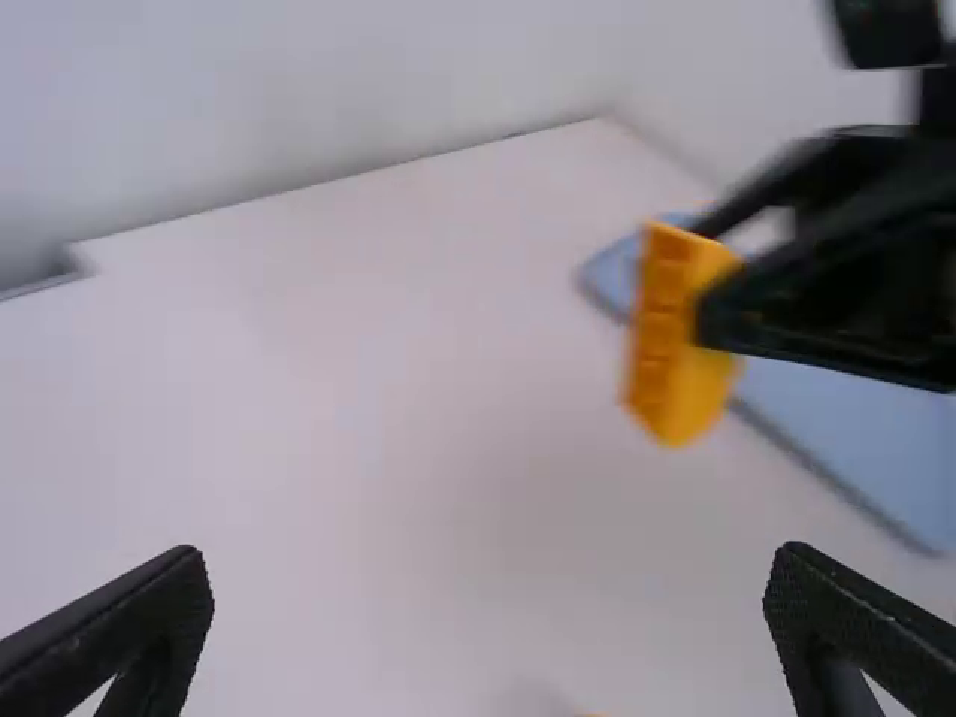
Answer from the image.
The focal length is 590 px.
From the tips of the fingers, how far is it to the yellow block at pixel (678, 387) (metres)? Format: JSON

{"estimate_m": 0.099}

